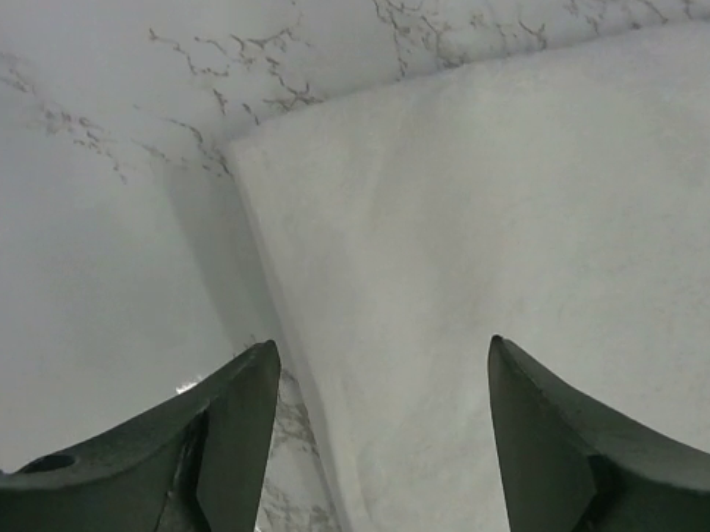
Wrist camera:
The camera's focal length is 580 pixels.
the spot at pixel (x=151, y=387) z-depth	22 centimeters.
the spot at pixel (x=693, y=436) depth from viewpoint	25 centimeters.
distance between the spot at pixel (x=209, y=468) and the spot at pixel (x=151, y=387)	14 centimeters.
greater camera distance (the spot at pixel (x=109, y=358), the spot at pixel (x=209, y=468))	The spot at pixel (x=109, y=358).
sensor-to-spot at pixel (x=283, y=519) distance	23 centimeters.
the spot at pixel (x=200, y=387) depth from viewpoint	11 centimeters.
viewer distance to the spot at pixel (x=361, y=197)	22 centimeters.
